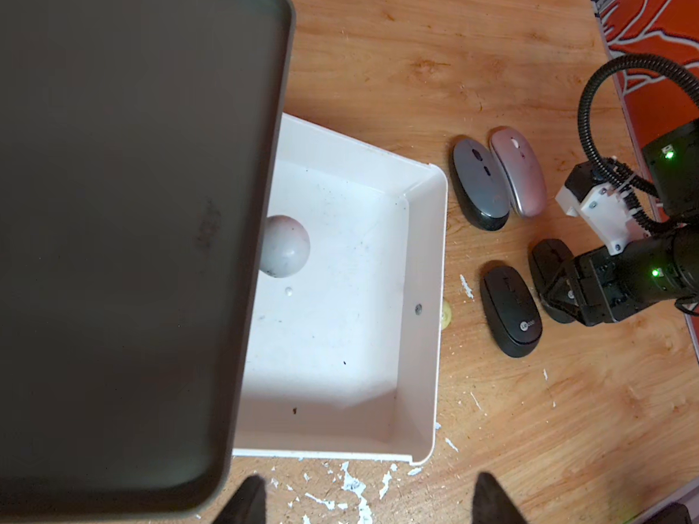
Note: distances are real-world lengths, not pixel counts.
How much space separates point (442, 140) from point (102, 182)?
0.402 metres

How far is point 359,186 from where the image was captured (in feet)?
1.067

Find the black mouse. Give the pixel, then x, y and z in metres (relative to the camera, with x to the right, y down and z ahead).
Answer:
[510,310], at (0.180, 0.051, 0.422)

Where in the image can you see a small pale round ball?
(285, 246)

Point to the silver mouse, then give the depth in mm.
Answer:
(517,179), 474 mm

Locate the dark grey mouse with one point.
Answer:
(478,191)

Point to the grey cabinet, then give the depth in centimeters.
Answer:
(18, 209), 13.3 centimeters

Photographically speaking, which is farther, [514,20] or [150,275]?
[514,20]

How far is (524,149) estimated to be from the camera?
1.606 feet

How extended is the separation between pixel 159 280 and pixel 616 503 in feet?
1.848

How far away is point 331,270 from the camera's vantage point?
0.987 ft

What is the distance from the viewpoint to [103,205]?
5.57 inches

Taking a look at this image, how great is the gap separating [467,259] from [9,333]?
0.405 metres

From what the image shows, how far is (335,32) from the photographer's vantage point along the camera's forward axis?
1.484 ft

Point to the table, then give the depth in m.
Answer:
(407,29), 0.492 m

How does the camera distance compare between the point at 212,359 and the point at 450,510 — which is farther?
the point at 450,510

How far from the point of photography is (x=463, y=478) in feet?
1.270

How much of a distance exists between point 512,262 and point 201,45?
0.412m

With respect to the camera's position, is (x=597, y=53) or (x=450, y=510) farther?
(x=597, y=53)

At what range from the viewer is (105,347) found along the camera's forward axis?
0.132 m

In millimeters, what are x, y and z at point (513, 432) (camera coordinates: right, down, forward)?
(184, 179, 419)

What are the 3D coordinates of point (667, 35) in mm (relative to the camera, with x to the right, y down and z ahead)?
(515, -342, 612)

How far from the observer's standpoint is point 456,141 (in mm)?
479
